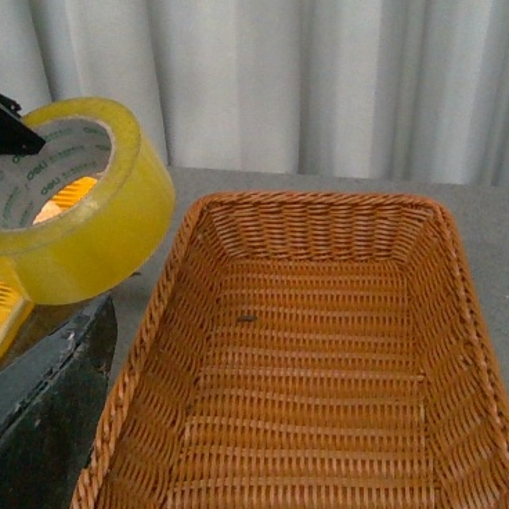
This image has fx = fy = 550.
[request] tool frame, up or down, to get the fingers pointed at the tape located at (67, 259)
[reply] Down.
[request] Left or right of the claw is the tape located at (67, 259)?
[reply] Left.
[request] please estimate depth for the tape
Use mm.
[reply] Approx. 276 millimeters.
